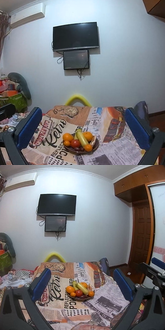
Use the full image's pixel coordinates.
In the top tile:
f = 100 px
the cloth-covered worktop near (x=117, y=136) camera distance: 49 centimeters.
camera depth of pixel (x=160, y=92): 144 centimeters.
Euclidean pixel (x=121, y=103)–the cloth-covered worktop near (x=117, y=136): 114 centimeters.
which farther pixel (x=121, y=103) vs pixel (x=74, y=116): Pixel (x=121, y=103).
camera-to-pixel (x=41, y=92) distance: 164 centimeters.
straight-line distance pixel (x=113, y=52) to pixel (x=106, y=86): 54 centimeters.
